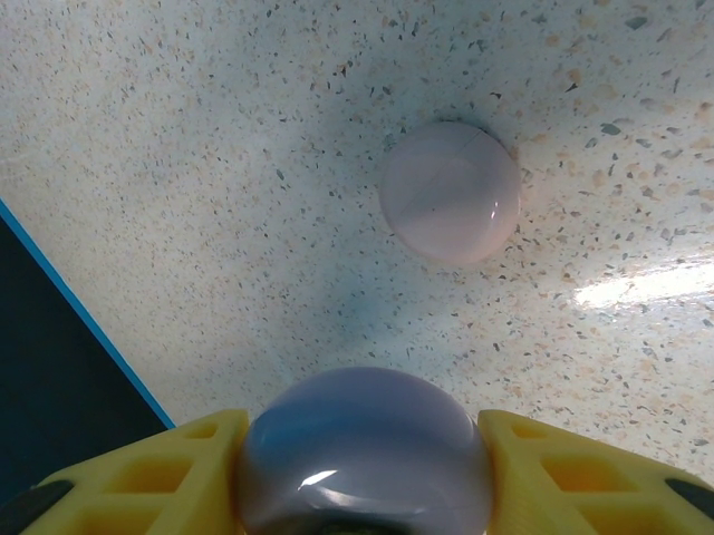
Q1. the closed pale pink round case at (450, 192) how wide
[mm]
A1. 48 mm.

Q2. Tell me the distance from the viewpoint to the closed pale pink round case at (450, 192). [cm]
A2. 13.8 cm.

